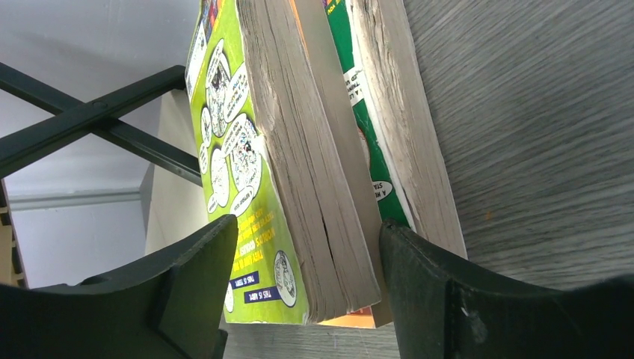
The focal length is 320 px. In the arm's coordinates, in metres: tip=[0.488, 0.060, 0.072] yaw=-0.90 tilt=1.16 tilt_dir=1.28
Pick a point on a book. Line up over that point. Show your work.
Book: pixel (285, 172)
Where the gripper would land: (306, 222)
Offset right in the picture ≈ 0.012 m, after correcting for the viewing angle (in raw pixels, the point is left of the landing spot)
Offset up in the picture ≈ 0.023 m
Picture right, in the arm's axes = (cos(yaw), sin(yaw)) = (cos(-0.90), sin(-0.90)) = (0.622, -0.783)
Picture up, in the arm's axes = (-sin(yaw), cos(yaw)) = (0.783, 0.622)
Move = offset right × picture right + offset up × picture up = 0.012 × (0.622, -0.783) + 0.023 × (0.783, 0.622) = (0.025, 0.005) m
Goal = tip + move = (0.488, 0.060) + (0.025, 0.005) = (0.513, 0.065) m
Distance to move = √(0.025² + 0.005²) = 0.025 m
Lined up to begin with (within 0.02 m)? 0.025 ≥ 0.02, so no
